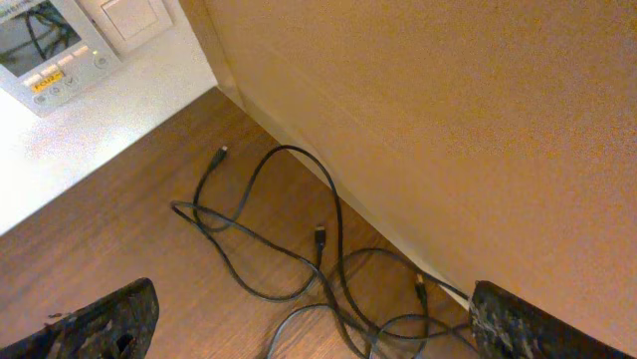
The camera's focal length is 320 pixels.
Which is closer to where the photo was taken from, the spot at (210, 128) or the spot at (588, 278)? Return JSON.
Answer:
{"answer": "spot at (588, 278)"}
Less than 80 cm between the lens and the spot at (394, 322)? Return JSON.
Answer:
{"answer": true}
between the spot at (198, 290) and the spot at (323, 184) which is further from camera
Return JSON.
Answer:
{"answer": "spot at (323, 184)"}
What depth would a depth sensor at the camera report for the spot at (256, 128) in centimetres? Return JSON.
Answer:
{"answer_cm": 57.6}
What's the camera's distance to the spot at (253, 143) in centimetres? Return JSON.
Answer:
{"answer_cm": 56.1}
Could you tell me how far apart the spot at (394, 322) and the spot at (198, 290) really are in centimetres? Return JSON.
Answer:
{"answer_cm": 27.1}
